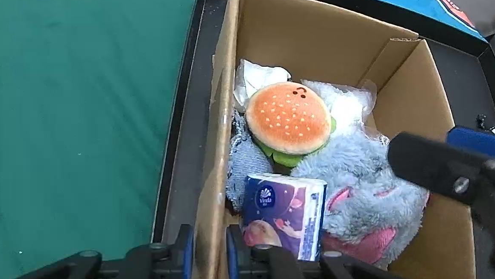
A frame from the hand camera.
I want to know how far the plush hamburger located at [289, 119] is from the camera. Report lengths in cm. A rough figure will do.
18 centimetres
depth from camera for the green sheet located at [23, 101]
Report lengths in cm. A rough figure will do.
26 centimetres
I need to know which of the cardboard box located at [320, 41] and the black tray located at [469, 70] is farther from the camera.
The black tray
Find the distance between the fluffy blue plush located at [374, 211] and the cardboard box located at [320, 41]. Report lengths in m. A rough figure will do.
0.13 metres
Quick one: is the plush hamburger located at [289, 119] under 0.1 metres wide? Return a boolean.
True
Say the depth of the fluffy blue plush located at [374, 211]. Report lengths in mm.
143 millimetres
